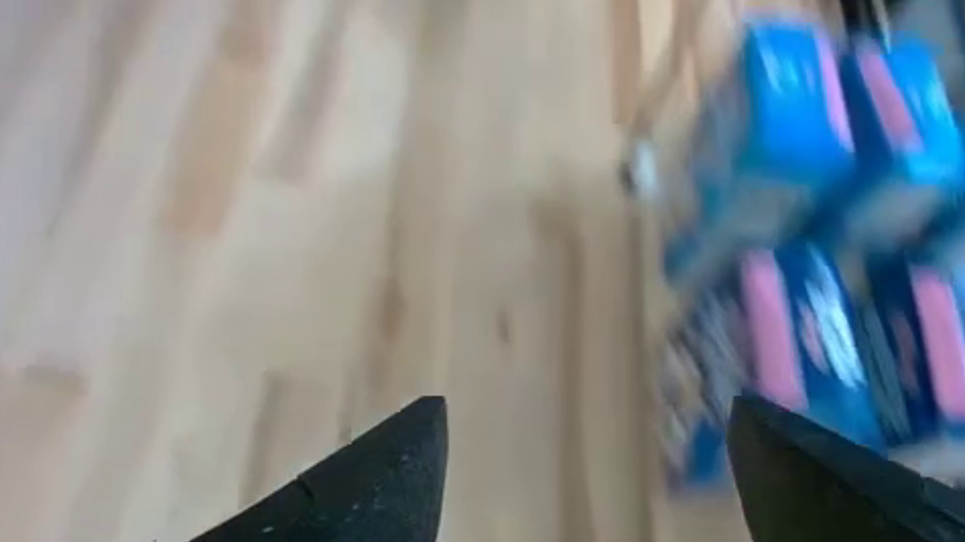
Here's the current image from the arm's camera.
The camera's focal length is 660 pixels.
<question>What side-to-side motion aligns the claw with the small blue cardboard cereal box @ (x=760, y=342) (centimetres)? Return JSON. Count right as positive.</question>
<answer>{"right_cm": 6.0}</answer>
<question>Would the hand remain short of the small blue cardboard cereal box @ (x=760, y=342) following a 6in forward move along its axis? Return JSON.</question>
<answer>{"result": false}</answer>
